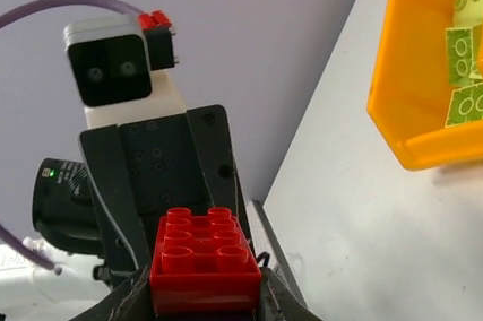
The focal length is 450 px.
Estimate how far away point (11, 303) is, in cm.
42.9
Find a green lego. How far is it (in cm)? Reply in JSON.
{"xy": [471, 103], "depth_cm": 33.4}
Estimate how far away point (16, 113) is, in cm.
67.2
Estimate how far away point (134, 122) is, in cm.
25.3
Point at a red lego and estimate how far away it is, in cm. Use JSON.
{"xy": [205, 270], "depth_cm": 13.2}
